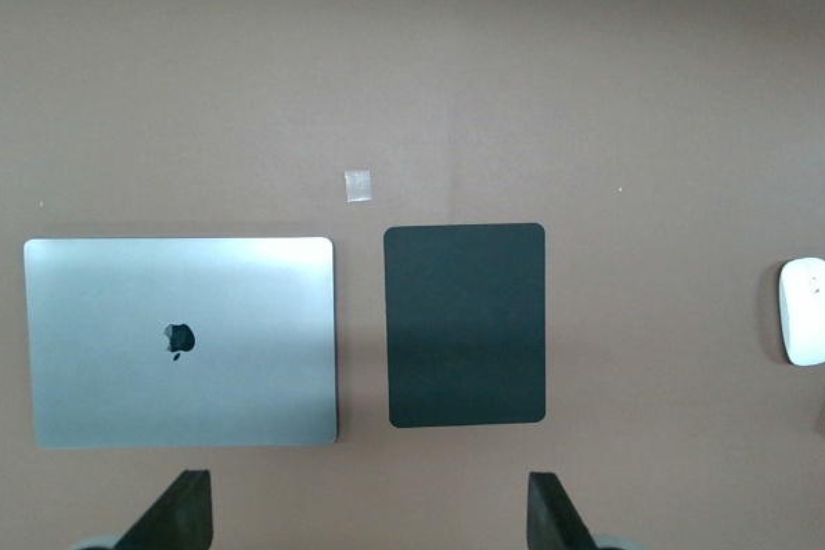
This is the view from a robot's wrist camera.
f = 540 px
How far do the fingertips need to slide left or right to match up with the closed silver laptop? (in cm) 20.8 centimetres to the left
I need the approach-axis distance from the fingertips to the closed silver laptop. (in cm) 36.7 centimetres
